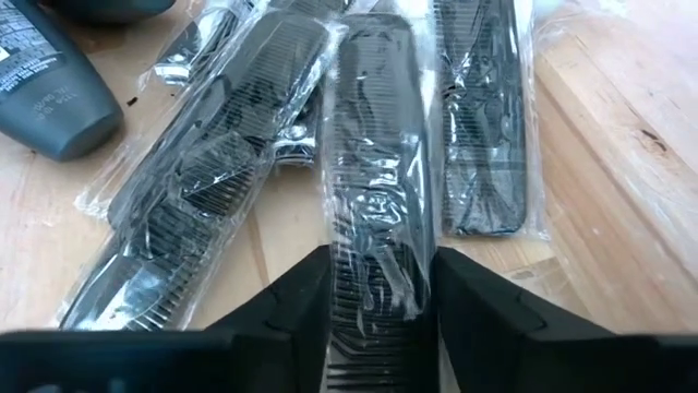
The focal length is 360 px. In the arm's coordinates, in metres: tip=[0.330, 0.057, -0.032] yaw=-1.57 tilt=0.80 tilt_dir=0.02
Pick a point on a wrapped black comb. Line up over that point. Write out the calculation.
Wrapped black comb: pixel (375, 207)
Spot straight below the gripper: (383, 258)
Gap right in the picture: about -0.003 m
Gap up in the picture: about 0.009 m
Picture right, in the arm's axes = (cos(yaw), sin(yaw)) = (cos(-1.57), sin(-1.57)) = (0.001, -1.000)
Picture up, in the arm's axes = (-sin(yaw), cos(yaw)) = (1.000, 0.001)
Move = gap right * picture right + gap up * picture up = -0.003 * (0.001, -1.000) + 0.009 * (1.000, 0.001) = (0.009, 0.003) m
Target = tip + move = (0.330, 0.057) + (0.009, 0.003) = (0.339, 0.060) m
Distance to move = sqrt(0.009^2 + 0.003^2) = 0.009 m
Lined up before moving (within 0.02 m)? 0.009 < 0.02, so yes
